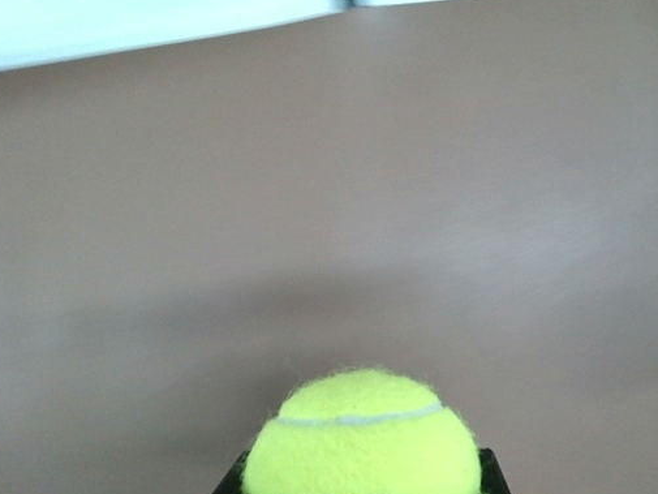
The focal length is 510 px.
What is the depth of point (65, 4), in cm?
32.3
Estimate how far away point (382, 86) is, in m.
0.324
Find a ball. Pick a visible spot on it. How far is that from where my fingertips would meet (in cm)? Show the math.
Where the fingertips would meet: at (367, 469), depth ≈ 16.4 cm
Ball: at (361, 485), depth ≈ 11.8 cm
Ahead = object depth - fingertip depth = 11.8 - 16.4 = -4.6 cm
Right of the fingertips ≈ 0.2 cm
Down from the fingertips ≈ -1.3 cm
Total distance = √(ahead² + right² + down²) = √((-4.6)² + 0.2² + (-1.3)²) = 4.8 cm
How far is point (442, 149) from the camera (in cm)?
32.6
